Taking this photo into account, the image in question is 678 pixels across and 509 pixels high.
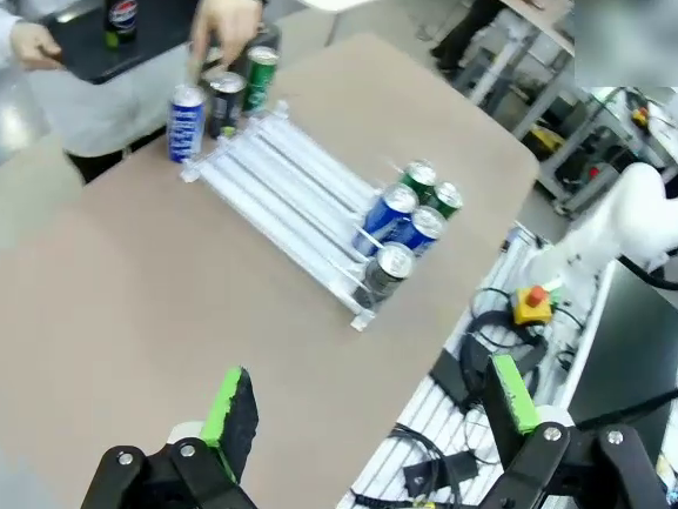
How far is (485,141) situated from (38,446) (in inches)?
41.78

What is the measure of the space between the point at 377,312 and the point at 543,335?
0.504 metres

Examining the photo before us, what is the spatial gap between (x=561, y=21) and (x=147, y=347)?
2260mm

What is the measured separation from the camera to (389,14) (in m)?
2.968

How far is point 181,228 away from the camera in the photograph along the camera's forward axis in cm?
61.9

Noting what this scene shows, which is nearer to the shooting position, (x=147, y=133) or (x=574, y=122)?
(x=147, y=133)

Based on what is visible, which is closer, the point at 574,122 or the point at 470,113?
the point at 470,113

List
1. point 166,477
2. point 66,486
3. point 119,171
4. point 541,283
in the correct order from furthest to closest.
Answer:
point 541,283
point 119,171
point 66,486
point 166,477

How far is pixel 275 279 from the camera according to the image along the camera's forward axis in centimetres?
62.8

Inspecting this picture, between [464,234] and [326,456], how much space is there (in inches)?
19.01

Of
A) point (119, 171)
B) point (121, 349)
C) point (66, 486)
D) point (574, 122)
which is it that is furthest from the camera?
point (574, 122)

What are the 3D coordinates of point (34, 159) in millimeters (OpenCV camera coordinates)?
(-1403, -449, 1572)

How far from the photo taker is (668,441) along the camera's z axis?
806 millimetres

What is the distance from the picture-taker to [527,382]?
32.45 inches

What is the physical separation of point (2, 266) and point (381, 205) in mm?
576

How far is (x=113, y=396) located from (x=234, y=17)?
1.772 ft

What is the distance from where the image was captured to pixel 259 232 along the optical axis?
657mm

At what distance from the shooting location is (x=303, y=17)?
8.421ft

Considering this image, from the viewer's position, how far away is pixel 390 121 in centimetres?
88.3

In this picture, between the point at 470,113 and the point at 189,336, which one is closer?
the point at 189,336

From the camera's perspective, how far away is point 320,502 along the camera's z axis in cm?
49.0

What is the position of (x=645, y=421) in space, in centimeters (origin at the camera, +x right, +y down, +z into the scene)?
(73.5, 39.4, 77.1)

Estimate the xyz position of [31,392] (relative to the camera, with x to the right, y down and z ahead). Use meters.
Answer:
(-0.407, 0.177, 0.434)
